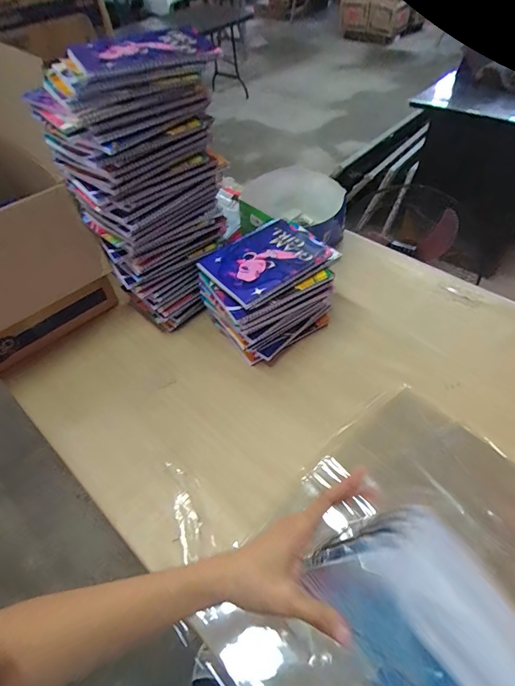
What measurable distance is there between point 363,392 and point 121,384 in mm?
501

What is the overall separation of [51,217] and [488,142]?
2.277 m

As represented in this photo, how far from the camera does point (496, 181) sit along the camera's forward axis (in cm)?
207.5

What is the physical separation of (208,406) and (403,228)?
2.121 m

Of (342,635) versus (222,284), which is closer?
(342,635)

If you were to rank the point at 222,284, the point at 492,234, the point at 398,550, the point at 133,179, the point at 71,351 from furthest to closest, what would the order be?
the point at 492,234
the point at 71,351
the point at 222,284
the point at 133,179
the point at 398,550

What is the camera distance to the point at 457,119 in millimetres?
2125

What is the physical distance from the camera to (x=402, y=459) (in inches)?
24.09

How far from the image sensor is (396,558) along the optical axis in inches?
10.01

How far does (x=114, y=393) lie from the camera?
793mm

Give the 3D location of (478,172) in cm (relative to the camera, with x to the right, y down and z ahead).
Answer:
(125.2, -96.5, 214.2)

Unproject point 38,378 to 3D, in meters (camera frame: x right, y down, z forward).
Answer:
(-0.469, 0.077, 0.811)

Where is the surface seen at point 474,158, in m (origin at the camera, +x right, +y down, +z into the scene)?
(1.226, -1.040, 2.133)

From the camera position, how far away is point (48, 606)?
320 mm

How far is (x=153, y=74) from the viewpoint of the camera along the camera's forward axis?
0.542 m

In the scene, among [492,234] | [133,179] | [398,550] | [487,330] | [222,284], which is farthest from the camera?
[492,234]

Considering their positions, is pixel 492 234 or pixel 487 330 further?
pixel 492 234

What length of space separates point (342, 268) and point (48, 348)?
0.698m

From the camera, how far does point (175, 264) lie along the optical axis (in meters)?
0.746

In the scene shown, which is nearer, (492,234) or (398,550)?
(398,550)

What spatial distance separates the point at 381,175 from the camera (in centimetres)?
244.5

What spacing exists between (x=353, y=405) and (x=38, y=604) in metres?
0.555

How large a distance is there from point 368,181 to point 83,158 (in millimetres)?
2294
